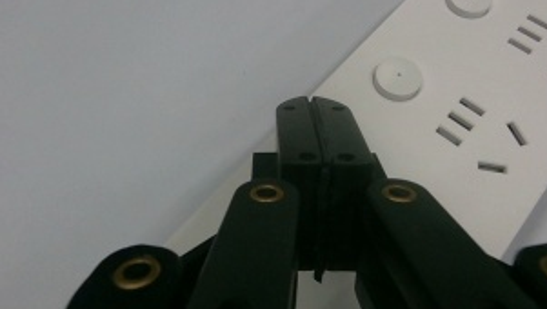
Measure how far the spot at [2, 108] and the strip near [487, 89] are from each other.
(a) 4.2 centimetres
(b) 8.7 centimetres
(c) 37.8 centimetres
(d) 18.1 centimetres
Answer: d
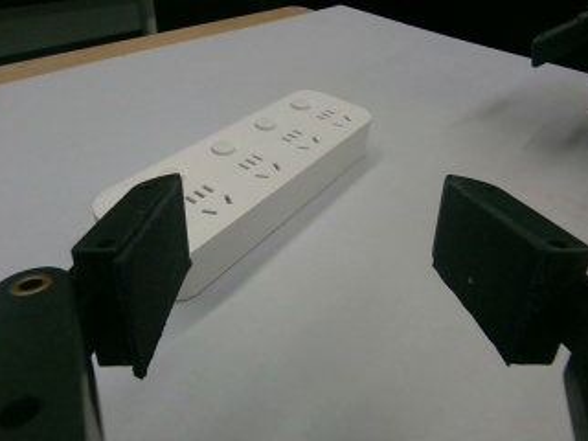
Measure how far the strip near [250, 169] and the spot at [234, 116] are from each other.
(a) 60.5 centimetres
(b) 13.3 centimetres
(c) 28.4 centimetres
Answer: b
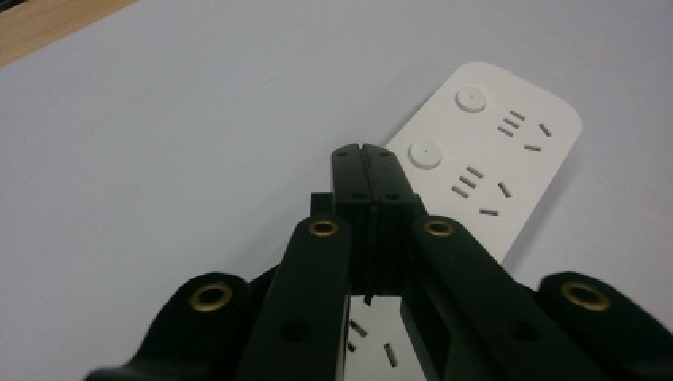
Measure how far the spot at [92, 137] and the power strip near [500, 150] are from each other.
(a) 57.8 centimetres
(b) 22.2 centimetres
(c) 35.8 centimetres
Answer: b
